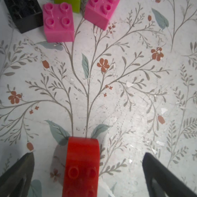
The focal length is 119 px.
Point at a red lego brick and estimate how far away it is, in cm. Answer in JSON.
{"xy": [81, 167], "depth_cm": 10.7}
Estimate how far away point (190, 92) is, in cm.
15.6
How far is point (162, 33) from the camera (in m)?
0.165
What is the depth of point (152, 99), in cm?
14.8
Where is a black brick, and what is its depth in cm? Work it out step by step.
Position in the image: (23, 9)
Edges: (10, 15), (38, 2)
Size in the image = √((38 - 10)² + (15 - 2)²) = 31 px
True size ≈ 3.1 cm
Depth = focal length × true size / size in the image = 119 × 3.1 / 31 = 11.9 cm
